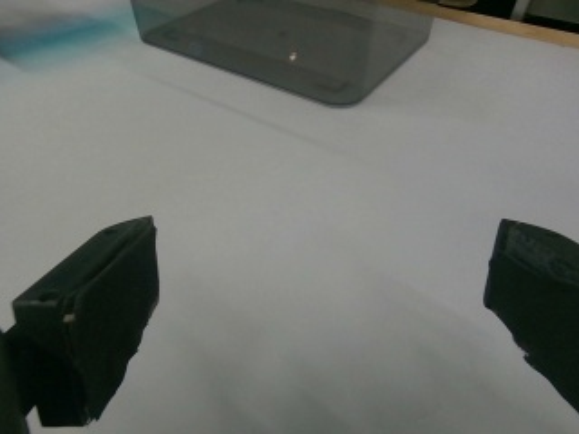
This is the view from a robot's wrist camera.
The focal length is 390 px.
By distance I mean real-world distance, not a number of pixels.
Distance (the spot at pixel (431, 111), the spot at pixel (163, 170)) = 7.3 inches
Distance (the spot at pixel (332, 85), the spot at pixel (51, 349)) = 9.5 inches
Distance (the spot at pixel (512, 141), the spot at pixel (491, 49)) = 5.6 inches
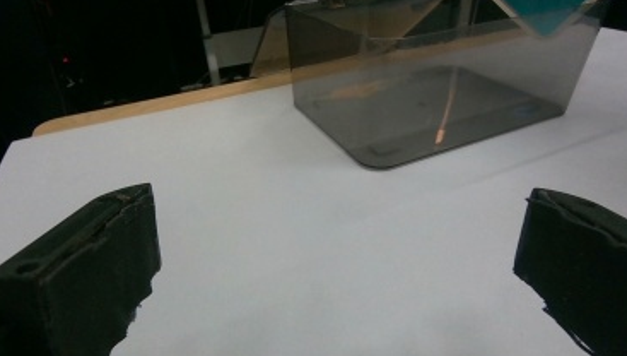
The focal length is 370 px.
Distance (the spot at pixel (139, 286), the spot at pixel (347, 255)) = 6.0 inches
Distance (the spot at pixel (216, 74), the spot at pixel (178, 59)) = 6.8 inches
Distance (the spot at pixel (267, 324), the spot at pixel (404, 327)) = 2.6 inches
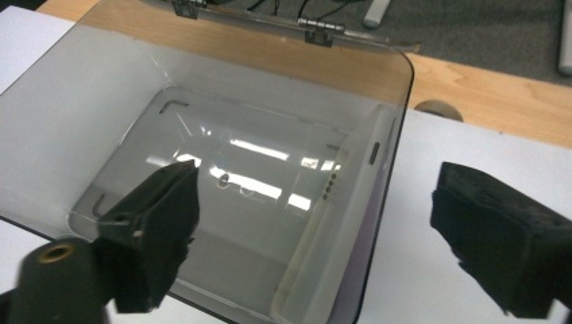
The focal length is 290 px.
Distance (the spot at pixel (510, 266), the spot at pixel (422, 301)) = 6.3 inches
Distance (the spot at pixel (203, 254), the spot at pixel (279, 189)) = 3.1 inches
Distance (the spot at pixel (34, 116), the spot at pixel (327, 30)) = 8.0 inches
